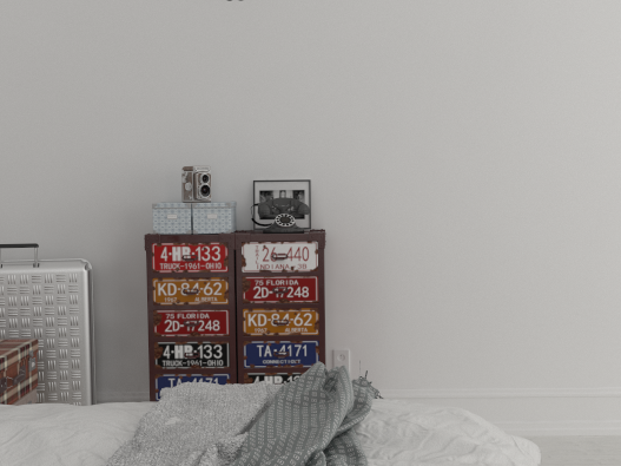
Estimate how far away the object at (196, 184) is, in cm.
449.1
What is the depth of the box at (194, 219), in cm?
449.8
